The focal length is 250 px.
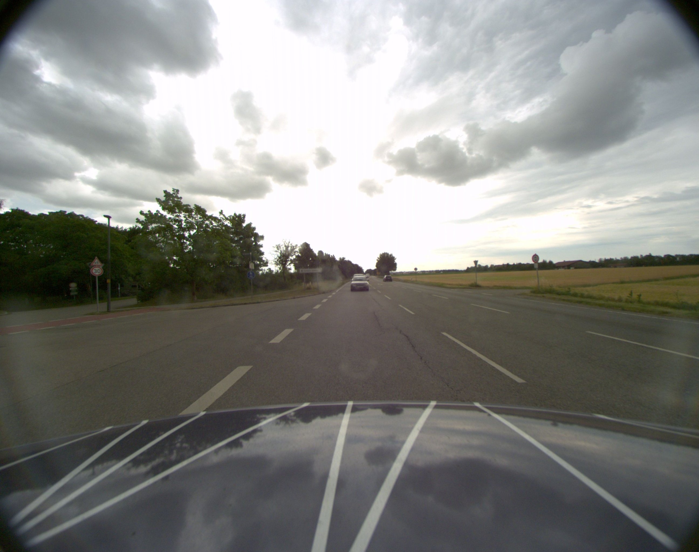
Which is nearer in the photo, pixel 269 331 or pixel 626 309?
pixel 269 331

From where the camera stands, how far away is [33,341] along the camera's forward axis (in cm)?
818

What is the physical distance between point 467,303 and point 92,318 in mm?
20332

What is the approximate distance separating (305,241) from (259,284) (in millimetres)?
23237

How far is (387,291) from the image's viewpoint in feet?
74.4

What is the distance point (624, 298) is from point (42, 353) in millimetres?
23912

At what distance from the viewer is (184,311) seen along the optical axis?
1479 cm

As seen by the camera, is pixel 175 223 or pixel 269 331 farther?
pixel 175 223

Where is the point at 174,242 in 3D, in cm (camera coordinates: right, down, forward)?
(-1621, -335, 2253)

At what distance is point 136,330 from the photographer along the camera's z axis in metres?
9.04

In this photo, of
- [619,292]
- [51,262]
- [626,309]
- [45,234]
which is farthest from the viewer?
[51,262]

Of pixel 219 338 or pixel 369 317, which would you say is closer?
pixel 219 338

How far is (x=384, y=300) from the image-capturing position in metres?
15.5

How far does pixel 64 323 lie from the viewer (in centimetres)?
1238

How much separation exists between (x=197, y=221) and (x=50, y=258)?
25.7 m

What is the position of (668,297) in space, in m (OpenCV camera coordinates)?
(17.06, 1.03, 13.21)

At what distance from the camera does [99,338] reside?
8043mm

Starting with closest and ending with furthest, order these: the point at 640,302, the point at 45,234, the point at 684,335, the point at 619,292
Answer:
the point at 684,335 < the point at 640,302 < the point at 619,292 < the point at 45,234

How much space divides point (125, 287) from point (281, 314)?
2429 inches

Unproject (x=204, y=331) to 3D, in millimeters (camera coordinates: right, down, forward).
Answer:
(-4905, 1764, 8227)

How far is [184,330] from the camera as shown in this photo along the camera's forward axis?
28.2 ft

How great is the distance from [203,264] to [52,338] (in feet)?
50.0

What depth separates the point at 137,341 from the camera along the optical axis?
7.37 metres
